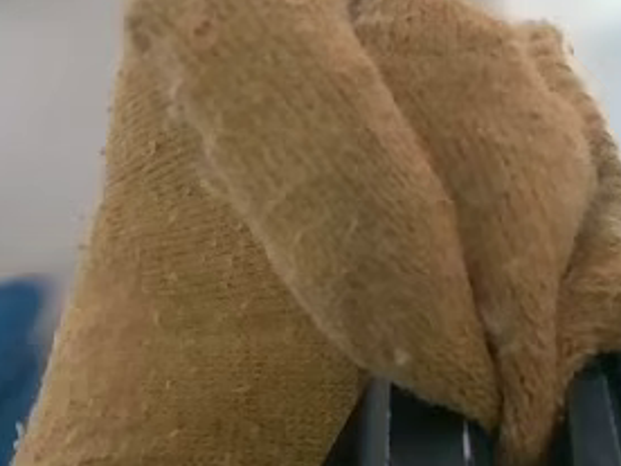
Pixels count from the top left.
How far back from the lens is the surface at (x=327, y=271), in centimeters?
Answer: Looks like 7.2cm.
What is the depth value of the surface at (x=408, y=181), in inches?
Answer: Approximately 2.8in.
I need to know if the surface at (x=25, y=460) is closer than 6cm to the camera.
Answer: no
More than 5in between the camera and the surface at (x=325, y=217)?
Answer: no
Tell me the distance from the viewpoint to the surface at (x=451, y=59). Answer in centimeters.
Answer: It's about 7.5cm away.
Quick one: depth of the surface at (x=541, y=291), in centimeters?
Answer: It's about 6.9cm away.
